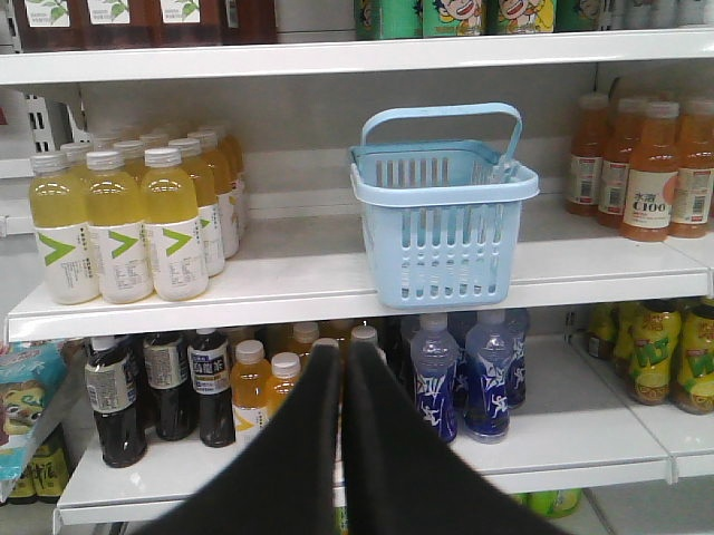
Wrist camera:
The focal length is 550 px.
From where the picture was taken, point 518,439 is about 0.86 metres away.
The estimated depth of point 691,349 from the camera is 0.87 metres.
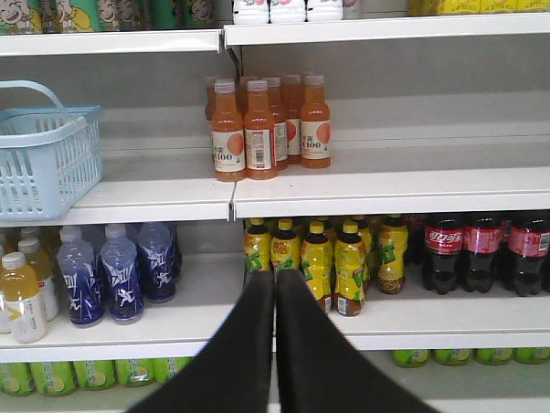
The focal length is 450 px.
From where the picture was taken, point 259,47 is about 1.06 metres away.
The estimated depth of point 261,98 from the camera is 0.88 metres.
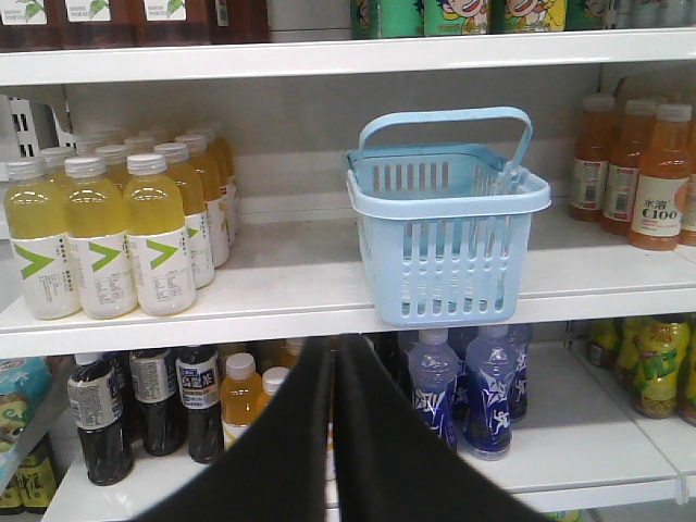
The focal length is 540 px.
From where the picture was taken, point 495,421 is about 0.78 metres away.
The estimated depth of point 186,344 from the camera is 0.63 metres.
